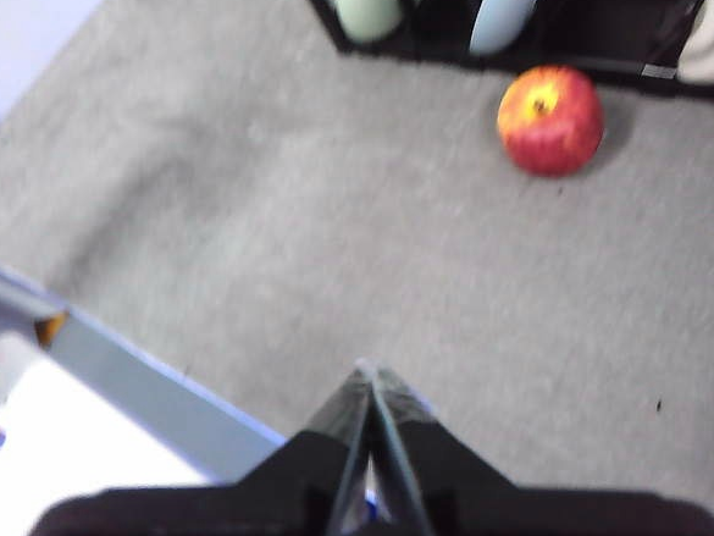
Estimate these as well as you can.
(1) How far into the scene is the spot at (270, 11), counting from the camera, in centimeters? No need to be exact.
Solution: 66 cm
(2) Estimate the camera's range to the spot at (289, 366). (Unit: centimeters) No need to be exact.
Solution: 43 cm
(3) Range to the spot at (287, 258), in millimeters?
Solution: 480 mm
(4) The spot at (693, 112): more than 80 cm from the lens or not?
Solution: no
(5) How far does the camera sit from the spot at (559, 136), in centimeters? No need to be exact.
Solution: 36 cm
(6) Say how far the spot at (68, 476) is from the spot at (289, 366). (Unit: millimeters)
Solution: 213 mm
